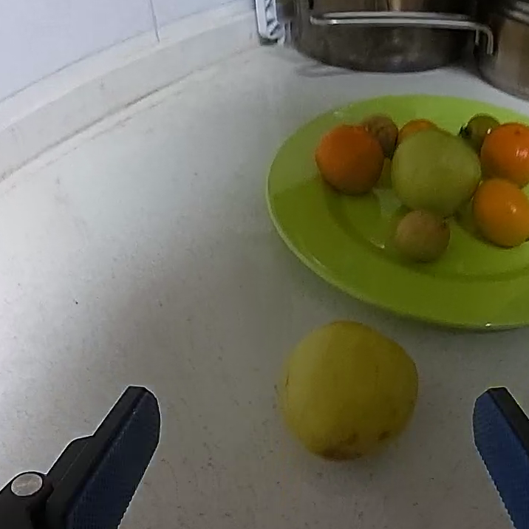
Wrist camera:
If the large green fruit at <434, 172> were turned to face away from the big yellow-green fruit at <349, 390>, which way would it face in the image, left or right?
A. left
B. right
B.
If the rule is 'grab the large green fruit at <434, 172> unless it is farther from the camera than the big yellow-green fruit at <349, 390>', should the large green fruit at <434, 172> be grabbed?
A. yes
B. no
B.
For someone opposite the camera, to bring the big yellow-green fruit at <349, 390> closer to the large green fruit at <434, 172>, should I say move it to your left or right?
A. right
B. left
B.
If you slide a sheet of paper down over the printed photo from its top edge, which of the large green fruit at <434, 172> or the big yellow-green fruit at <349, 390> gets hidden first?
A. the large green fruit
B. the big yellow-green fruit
A.
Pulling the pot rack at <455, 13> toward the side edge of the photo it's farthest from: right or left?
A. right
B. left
B.
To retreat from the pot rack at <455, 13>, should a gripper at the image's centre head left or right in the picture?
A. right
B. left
B.
